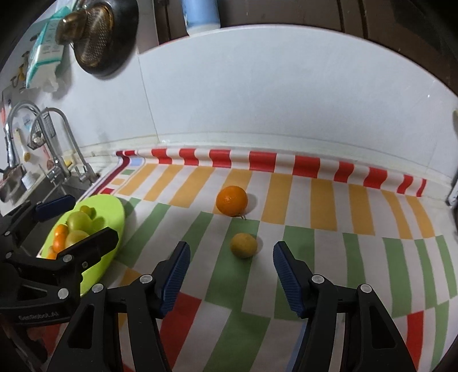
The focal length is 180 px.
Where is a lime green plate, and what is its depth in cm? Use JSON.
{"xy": [108, 207], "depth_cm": 25.2}
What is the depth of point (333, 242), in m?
0.184
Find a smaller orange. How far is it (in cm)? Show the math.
Pixel: (232, 198)
Opposite edges: (216, 201), (247, 201)
Size in the image = 247 − 216 = 31 px
Physical size ≈ 4.0 cm
Depth = focal length × physical size / size in the image = 180 × 4.0 / 31 = 23.2 cm
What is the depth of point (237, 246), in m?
0.179
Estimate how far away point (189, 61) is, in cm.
22.1
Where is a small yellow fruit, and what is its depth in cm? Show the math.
Pixel: (244, 245)
Opposite edges: (230, 245), (257, 245)
Size in the image = 257 − 230 = 27 px
Physical size ≈ 2.9 cm
Depth = focal length × physical size / size in the image = 180 × 2.9 / 27 = 19.3 cm
